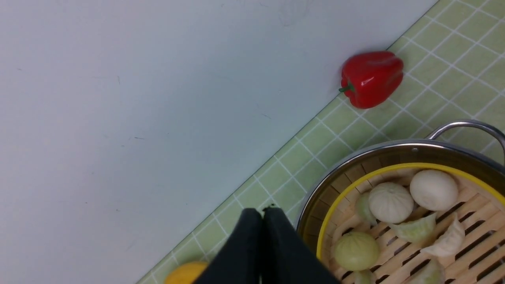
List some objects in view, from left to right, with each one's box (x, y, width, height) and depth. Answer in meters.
- metal steamer pot: [295, 120, 210, 134], 0.450 m
- round bamboo steamer rack: [316, 163, 189, 121], 0.401 m
- red bell pepper: [339, 51, 65, 58], 0.493 m
- dumpling: [355, 192, 23, 34], 0.442 m
- dumpling: [368, 182, 46, 42], 0.417 m
- dumpling: [389, 213, 47, 30], 0.401 m
- dumpling: [421, 214, 44, 43], 0.398 m

